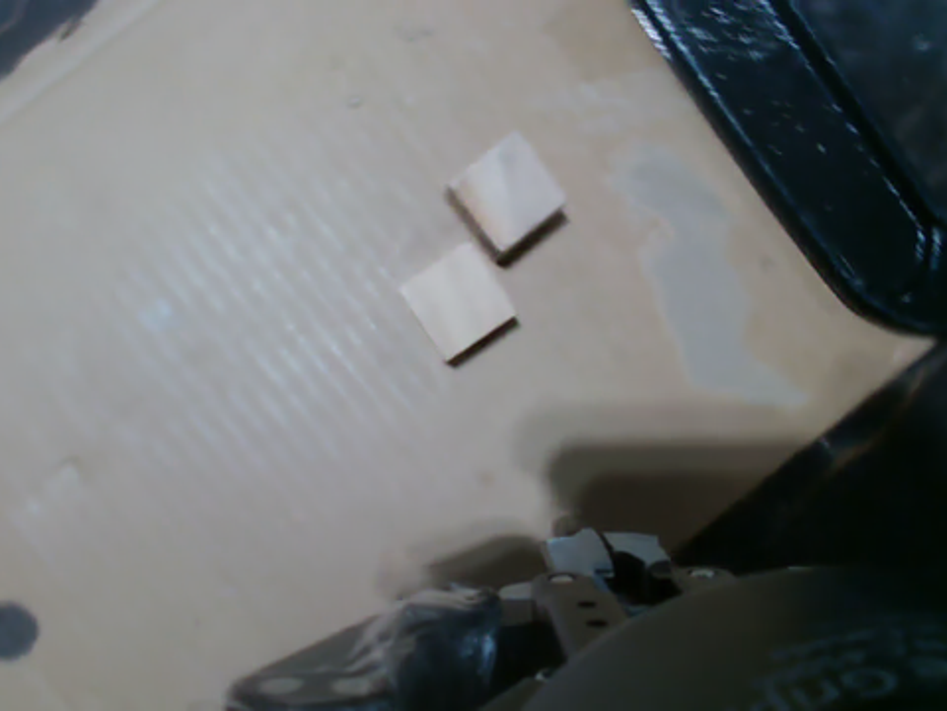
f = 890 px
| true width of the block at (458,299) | 2.9 cm |
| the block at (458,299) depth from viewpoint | 29.9 cm |
